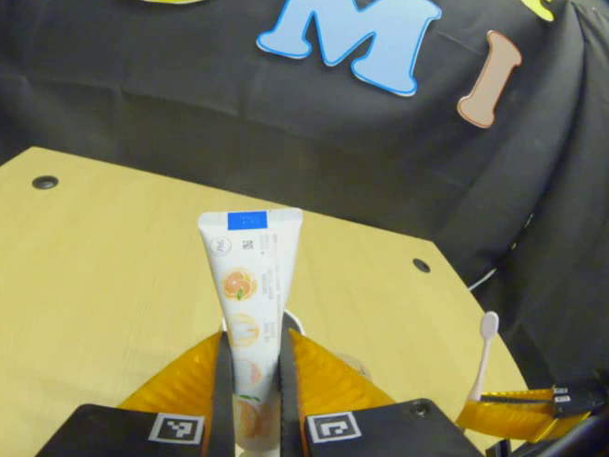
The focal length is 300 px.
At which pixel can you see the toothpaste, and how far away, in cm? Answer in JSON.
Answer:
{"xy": [252, 289], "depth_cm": 10.1}

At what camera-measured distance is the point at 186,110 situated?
60.6 cm

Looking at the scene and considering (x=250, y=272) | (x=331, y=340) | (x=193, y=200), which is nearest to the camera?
(x=250, y=272)

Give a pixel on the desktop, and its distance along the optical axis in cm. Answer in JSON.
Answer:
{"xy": [33, 307], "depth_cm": 23.6}

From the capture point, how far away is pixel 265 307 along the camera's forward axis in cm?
10.5

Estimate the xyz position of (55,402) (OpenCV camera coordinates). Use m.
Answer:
(-0.235, 0.212, 0.164)

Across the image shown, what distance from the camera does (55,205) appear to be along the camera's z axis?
391 mm

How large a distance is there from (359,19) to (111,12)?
59.0 cm

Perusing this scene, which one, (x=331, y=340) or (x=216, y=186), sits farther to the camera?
(x=216, y=186)

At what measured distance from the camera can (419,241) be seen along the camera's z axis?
3.005ft

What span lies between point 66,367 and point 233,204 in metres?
0.52

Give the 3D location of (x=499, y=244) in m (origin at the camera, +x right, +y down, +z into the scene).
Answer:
(0.656, 0.068, 0.828)

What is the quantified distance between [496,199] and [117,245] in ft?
3.09

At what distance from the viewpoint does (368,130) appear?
671 mm

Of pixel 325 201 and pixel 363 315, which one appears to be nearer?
pixel 363 315

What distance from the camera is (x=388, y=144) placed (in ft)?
2.26

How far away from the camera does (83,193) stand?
454mm

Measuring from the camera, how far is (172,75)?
553mm

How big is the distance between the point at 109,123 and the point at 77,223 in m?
0.38
